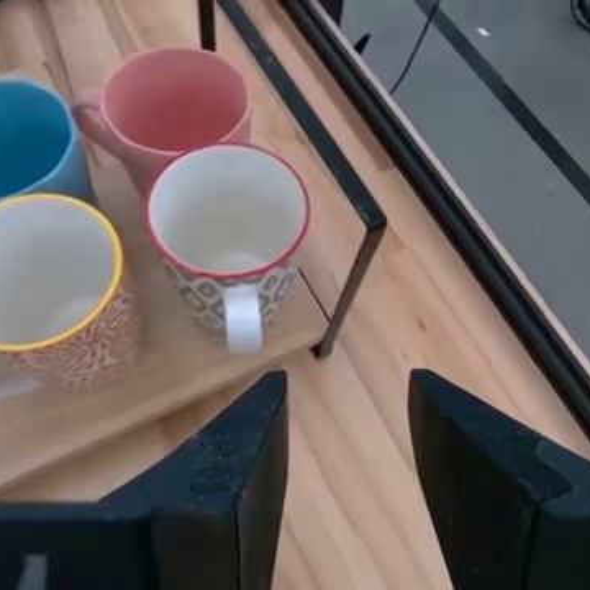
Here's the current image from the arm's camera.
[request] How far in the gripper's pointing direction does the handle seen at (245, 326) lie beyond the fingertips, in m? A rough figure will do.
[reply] 0.14m more.
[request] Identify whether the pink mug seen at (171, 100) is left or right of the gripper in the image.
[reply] Should be left.
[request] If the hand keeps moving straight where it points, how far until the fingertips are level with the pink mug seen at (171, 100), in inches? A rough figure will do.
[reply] 11in forward.
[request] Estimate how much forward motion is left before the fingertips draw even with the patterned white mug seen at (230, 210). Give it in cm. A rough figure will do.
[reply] The patterned white mug seen at (230, 210): 21cm.
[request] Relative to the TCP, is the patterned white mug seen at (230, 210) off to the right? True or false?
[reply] False
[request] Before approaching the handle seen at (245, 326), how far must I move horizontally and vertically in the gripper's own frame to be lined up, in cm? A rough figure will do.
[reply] Move 4cm to the left and 5cm down.
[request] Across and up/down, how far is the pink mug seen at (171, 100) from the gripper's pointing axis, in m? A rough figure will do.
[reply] Go 0.10m to the left and 0.06m up.
